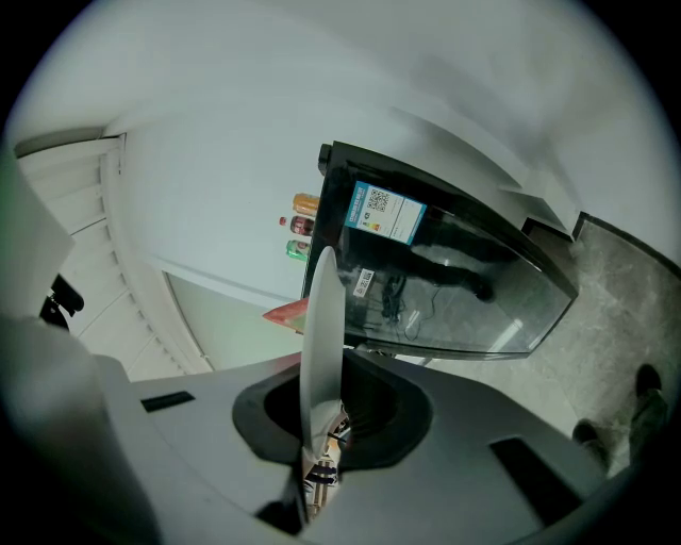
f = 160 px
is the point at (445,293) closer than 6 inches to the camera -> Nope.
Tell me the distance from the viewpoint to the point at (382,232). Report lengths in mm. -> Its depth is about 238 millimeters.
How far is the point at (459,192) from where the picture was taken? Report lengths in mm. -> About 199 millimeters from the camera.
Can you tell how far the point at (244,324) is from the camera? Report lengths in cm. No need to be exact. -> 124 centimeters from the camera.
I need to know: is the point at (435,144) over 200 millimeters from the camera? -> Yep.
